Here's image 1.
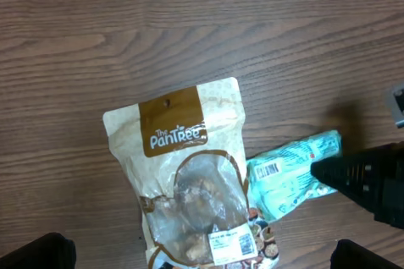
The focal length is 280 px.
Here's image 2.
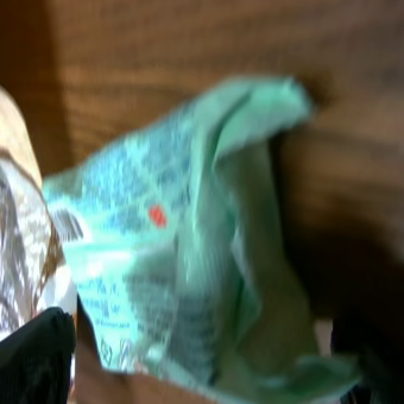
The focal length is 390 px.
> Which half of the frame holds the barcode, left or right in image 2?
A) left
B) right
A)
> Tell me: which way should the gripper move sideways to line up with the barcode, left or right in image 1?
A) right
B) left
A)
